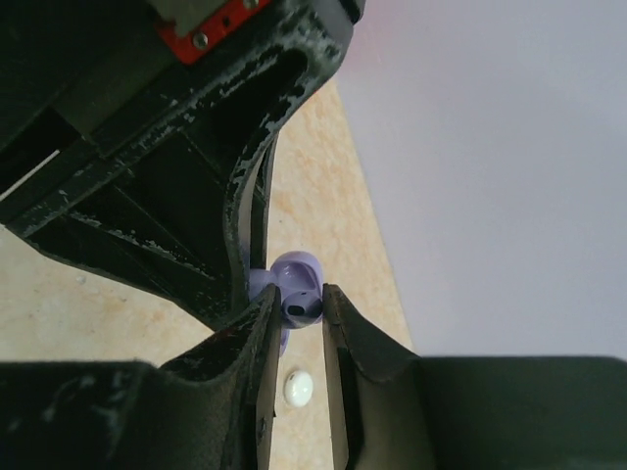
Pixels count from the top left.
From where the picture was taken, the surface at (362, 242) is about 0.739 meters away.
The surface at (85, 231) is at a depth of 0.111 meters.
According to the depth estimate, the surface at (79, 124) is 0.068 meters from the camera.
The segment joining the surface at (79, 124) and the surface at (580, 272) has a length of 0.749 meters.
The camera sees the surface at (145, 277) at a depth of 0.126 meters.
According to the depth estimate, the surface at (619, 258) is 0.593 meters from the camera.
